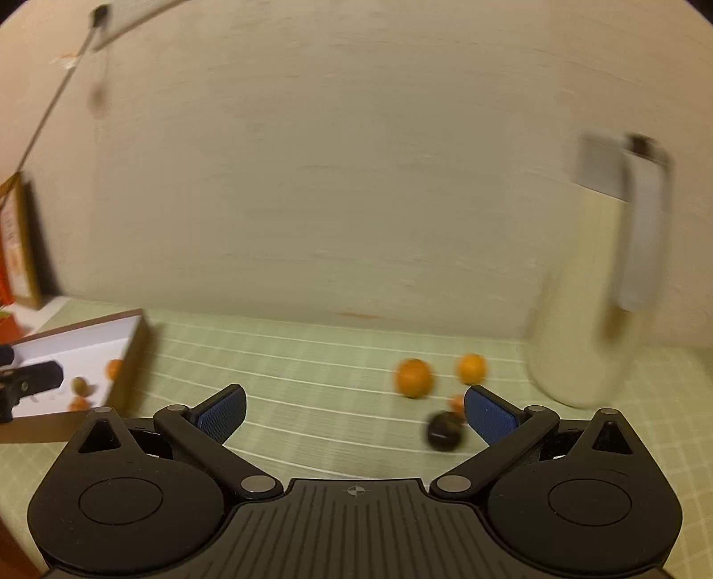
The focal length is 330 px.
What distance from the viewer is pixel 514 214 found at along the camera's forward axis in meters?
0.33

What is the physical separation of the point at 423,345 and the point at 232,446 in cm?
24.4

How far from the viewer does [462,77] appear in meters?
0.27

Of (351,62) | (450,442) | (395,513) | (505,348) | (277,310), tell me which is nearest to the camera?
(395,513)

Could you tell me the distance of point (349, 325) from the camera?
17.84 inches

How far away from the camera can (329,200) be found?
37.4 centimetres

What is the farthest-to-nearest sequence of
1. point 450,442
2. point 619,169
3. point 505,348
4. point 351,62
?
point 505,348
point 351,62
point 450,442
point 619,169

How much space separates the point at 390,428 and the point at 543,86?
38.4 centimetres

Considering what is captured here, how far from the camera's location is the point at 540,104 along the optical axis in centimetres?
26.2

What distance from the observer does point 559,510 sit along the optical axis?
44 mm

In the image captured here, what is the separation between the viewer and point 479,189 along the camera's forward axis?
33.0 centimetres

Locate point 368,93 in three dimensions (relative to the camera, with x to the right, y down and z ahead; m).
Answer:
(0.012, -0.229, 0.300)

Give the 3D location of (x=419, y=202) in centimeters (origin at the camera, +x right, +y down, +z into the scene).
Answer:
(6.9, -11.9, 35.4)

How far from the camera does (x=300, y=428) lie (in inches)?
11.52

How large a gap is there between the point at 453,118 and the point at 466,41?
0.305 ft

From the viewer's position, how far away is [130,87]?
322 mm

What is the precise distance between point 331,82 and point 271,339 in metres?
0.32

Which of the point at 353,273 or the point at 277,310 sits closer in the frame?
the point at 353,273

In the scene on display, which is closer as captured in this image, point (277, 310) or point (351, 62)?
point (351, 62)

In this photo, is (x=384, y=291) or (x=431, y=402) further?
(x=384, y=291)

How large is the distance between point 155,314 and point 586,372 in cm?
60.3

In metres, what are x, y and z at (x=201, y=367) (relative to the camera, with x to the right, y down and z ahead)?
(-0.189, 0.071, 0.369)

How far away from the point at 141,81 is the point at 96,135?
14.2cm
